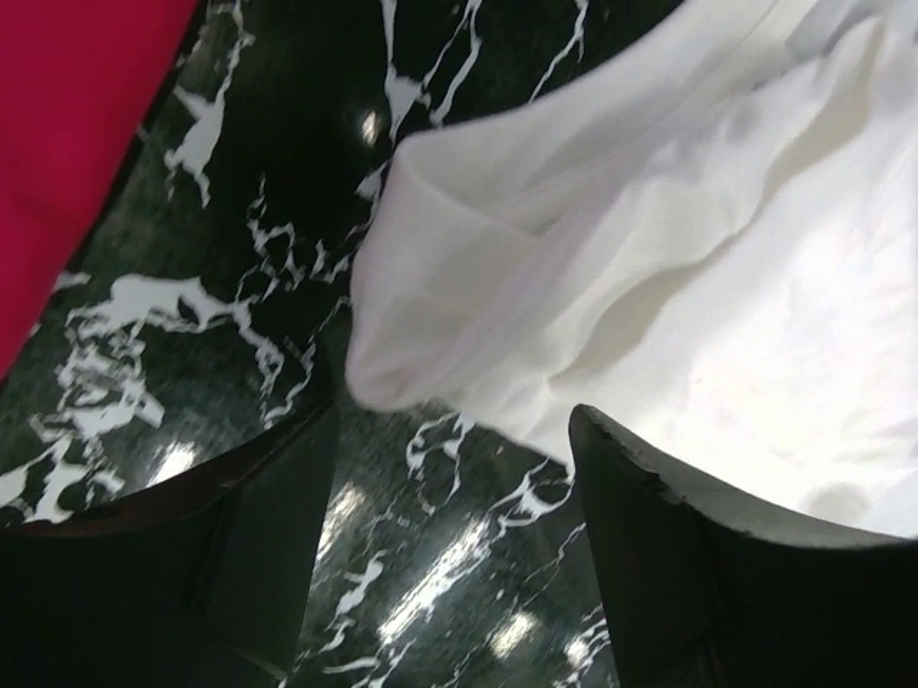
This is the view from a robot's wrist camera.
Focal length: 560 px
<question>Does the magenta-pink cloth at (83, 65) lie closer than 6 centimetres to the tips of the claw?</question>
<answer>No.</answer>
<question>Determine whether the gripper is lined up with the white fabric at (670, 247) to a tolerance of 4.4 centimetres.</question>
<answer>No.</answer>
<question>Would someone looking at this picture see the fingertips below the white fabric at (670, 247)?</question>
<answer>Yes.</answer>
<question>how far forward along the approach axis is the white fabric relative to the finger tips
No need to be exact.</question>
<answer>~3 centimetres.</answer>
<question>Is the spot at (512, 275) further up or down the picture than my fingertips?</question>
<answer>Up.</answer>
